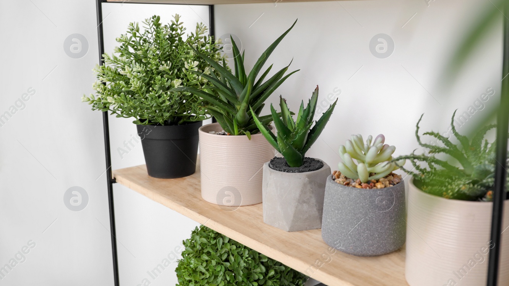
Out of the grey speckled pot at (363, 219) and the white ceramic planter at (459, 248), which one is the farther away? the grey speckled pot
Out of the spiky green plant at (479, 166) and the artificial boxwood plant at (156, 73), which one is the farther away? the artificial boxwood plant
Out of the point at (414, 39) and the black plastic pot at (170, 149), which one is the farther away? the black plastic pot at (170, 149)
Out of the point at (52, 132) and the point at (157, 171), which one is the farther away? the point at (52, 132)
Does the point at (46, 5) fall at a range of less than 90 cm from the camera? no
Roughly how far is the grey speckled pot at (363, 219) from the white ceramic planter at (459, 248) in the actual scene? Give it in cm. 14.2 cm
